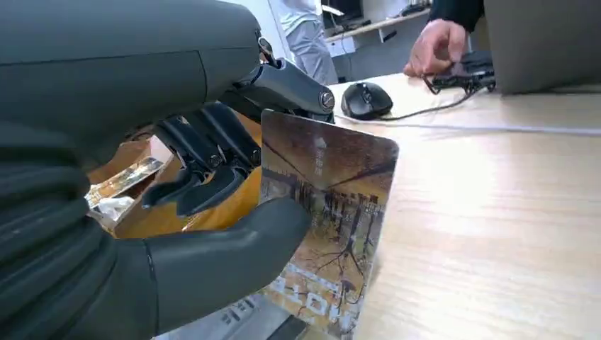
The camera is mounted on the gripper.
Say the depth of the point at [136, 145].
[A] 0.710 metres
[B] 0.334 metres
[B] 0.334 metres
